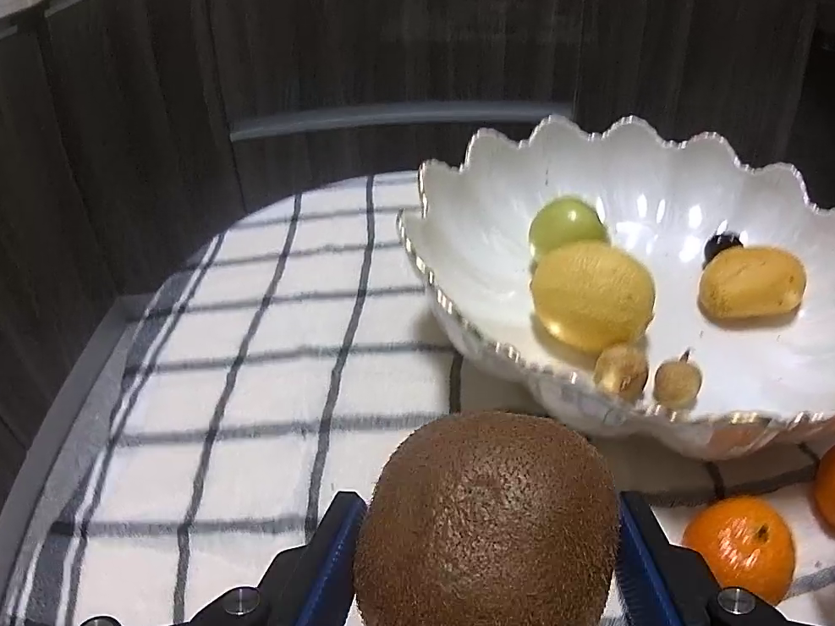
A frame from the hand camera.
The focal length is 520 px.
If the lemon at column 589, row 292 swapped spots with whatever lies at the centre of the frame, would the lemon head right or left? Left
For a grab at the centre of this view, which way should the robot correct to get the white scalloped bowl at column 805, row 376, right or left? Right
